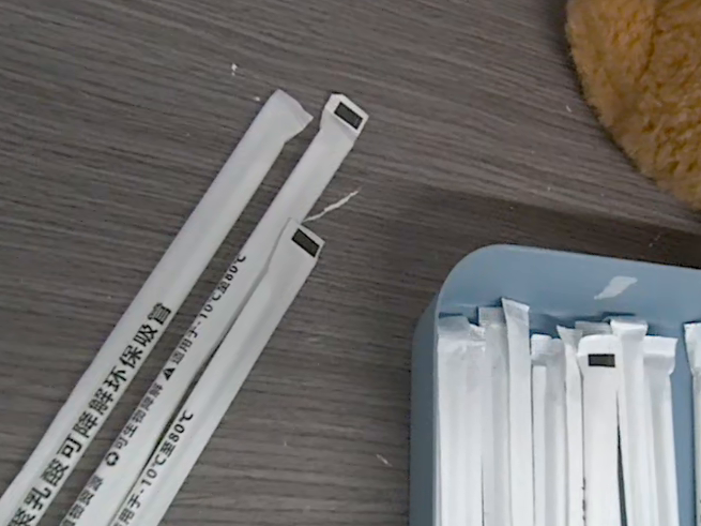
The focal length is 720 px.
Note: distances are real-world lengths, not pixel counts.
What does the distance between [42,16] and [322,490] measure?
0.175 m

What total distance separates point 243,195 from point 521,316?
0.108m

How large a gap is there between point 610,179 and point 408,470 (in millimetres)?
147

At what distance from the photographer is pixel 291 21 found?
0.282m

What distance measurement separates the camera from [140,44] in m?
0.263

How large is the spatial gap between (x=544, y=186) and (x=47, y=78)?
18.5 centimetres

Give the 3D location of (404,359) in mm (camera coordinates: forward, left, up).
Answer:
(258, -20, -33)

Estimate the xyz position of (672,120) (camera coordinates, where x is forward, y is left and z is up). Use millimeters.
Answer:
(265, -120, 49)

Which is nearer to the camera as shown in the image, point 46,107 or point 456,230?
point 46,107

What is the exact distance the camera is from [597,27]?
28.5 centimetres

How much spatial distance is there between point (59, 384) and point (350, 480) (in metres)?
0.097

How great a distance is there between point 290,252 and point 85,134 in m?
0.076

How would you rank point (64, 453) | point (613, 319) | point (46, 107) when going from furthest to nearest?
point (613, 319), point (46, 107), point (64, 453)

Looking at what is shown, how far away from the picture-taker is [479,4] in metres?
0.308

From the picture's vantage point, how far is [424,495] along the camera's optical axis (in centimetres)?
23.3

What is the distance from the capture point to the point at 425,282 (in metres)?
0.268

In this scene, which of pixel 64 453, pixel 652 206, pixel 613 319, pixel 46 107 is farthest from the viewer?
pixel 652 206

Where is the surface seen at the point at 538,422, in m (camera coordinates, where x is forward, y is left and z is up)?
(0.252, -0.069, -0.054)

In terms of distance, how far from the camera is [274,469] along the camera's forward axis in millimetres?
235

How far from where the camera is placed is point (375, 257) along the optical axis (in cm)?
26.5

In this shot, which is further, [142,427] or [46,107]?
[46,107]

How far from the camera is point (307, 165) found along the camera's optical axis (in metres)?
0.266

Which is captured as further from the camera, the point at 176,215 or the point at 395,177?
the point at 395,177
